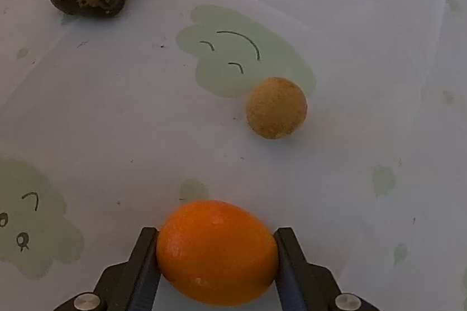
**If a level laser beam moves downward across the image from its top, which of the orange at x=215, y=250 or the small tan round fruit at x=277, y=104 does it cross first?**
the small tan round fruit

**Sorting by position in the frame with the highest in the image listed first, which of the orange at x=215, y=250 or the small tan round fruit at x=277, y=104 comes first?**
the small tan round fruit

